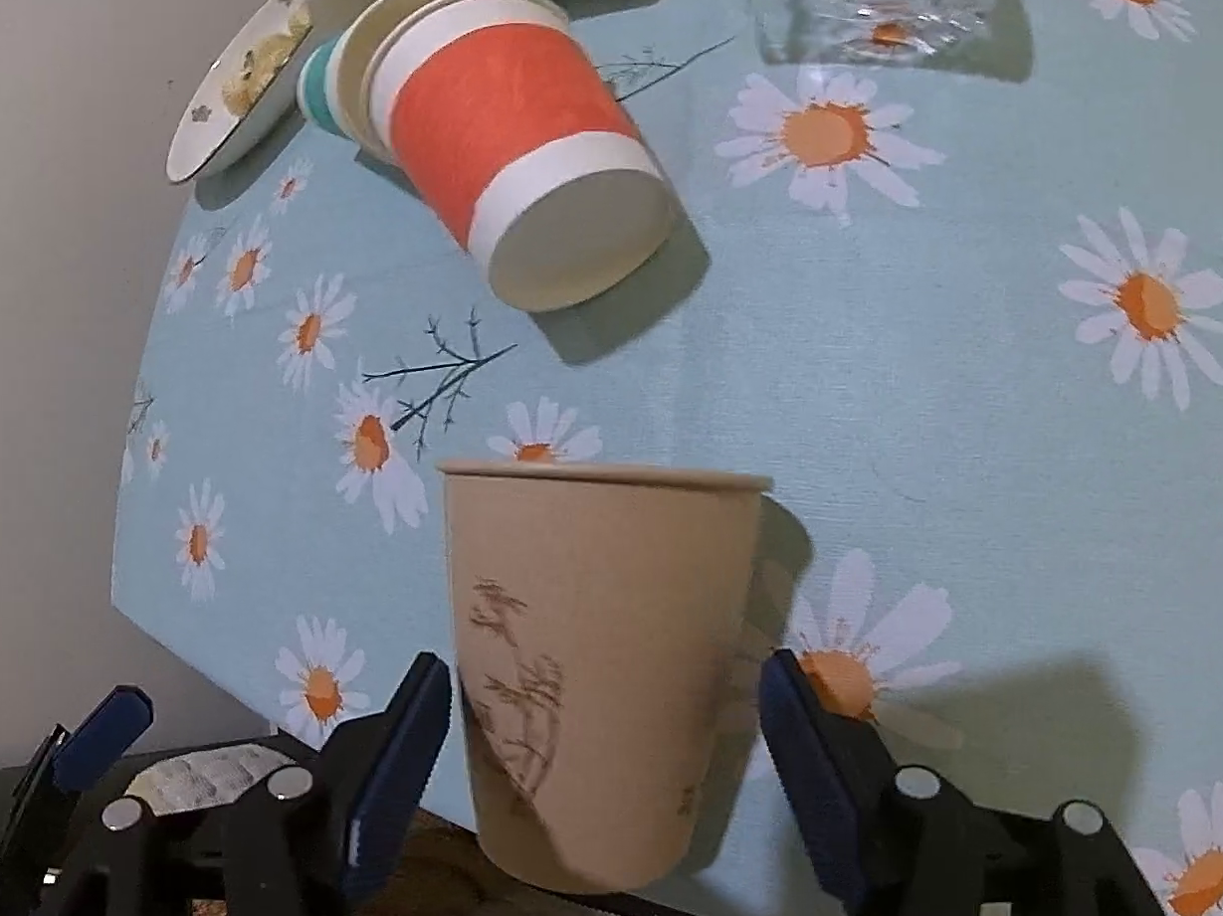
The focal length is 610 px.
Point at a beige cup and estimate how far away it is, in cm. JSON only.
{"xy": [598, 583], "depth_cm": 9.9}
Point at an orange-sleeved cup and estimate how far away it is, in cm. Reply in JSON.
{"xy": [483, 93], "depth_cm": 12.8}
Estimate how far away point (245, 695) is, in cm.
24.6
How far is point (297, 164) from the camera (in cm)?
27.8
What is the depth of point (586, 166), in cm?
12.3
